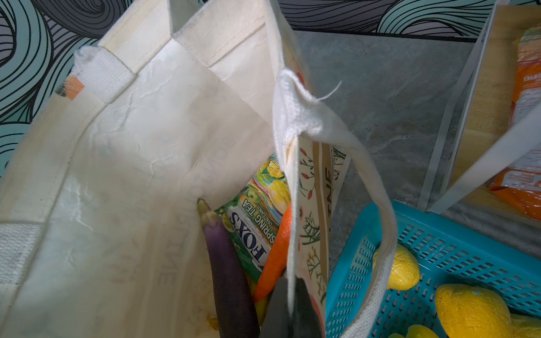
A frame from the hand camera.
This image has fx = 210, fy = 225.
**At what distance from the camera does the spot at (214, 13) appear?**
Around 156 millimetres.

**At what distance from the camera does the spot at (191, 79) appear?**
Around 217 millimetres.

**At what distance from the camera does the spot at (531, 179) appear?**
Around 135 millimetres.

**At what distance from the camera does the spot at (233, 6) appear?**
Around 148 millimetres.

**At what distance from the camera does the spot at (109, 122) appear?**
Around 217 millimetres.

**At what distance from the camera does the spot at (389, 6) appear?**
Around 401 millimetres.

